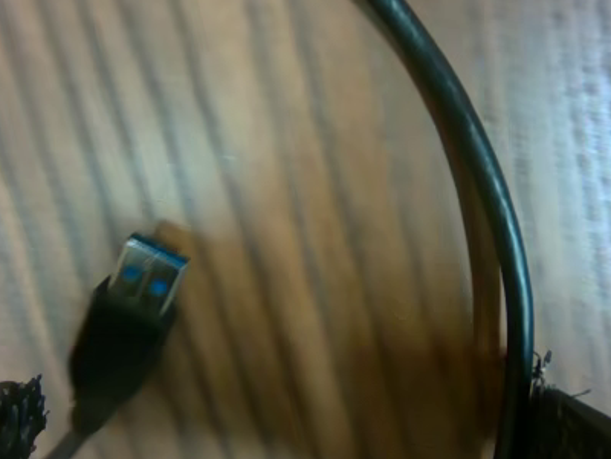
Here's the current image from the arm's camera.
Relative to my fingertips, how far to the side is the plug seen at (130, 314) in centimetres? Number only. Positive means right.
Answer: -3.3
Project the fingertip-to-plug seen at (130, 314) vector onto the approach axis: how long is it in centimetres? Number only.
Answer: 1.7
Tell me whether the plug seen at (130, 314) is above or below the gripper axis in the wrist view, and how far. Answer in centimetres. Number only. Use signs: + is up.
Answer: +1.0
